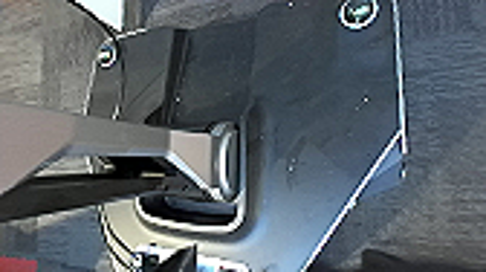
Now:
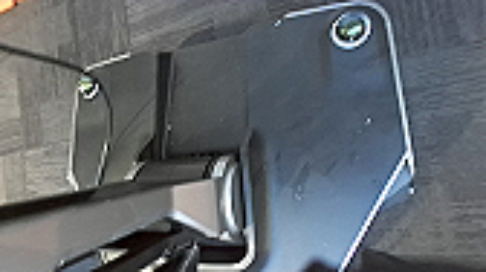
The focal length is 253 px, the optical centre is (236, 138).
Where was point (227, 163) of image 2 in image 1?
[226, 125]
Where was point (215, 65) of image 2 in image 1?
[227, 43]
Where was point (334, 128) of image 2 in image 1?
[332, 105]
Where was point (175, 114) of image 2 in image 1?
[184, 87]
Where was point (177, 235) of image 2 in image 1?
[171, 178]
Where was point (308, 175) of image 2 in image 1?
[302, 148]
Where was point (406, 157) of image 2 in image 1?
[398, 136]
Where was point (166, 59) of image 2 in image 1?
[181, 35]
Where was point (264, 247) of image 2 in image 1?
[254, 211]
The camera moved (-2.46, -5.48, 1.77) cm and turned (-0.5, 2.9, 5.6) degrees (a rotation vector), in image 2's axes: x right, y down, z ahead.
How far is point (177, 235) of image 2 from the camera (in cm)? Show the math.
Match in image 1: (171, 178)
Lens distortion: small
With the camera's turn undone = (171, 178) rotated by (0.5, -2.9, -5.6) degrees = (161, 183)
Parallax in y = 183 - 235 = -52 px
Pixels from centre = 183 - 138 = 45 px
Depth = (focal length * move down - pixels from centre * move ahead) / parallax = (253 * (-5.48) - 45 * 1.77) / (-52) = (-1386.44 - 79.65) / (-52) = -1466.09 / (-52) = 28.2 cm
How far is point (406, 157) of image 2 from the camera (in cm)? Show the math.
Match in image 1: (398, 136)
Lens distortion: small
With the camera's turn undone = (398, 136) rotated by (0.5, -2.9, -5.6) degrees = (380, 119)
Parallax in y = 119 - 157 = -38 px
Pixels from centre = 119 - 138 = -19 px
Depth = (focal length * move down - pixels from centre * move ahead) / parallax = (253 * (-5.48) - (-19) * 1.77) / (-38) = (-1386.44 - (-33.63)) / (-38) = -1352.81 / (-38) = 35.6 cm
